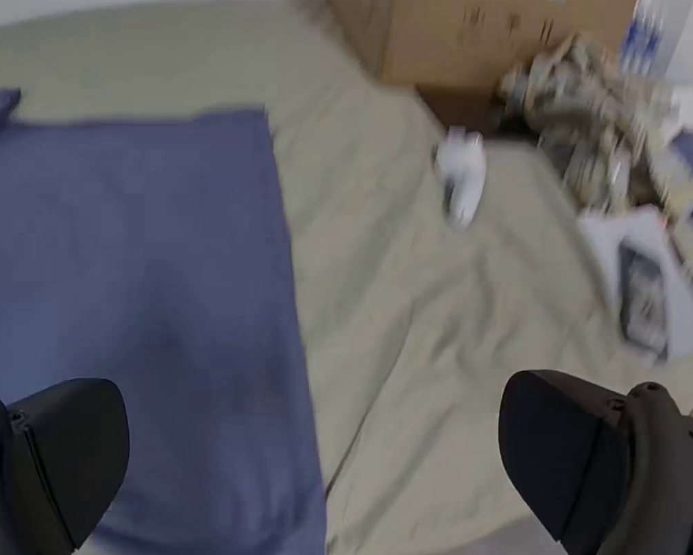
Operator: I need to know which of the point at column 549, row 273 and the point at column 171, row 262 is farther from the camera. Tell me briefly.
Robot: The more distant is the point at column 549, row 273.
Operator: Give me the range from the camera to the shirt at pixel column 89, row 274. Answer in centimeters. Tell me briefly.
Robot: The shirt at pixel column 89, row 274 sits about 31.7 cm away.
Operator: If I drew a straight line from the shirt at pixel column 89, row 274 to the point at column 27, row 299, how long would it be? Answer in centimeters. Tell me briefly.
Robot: They're about 6.8 cm apart.
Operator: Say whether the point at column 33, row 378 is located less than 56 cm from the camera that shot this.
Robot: yep
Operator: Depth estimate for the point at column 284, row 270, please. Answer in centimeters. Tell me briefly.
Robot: 36.7 cm, roughly.
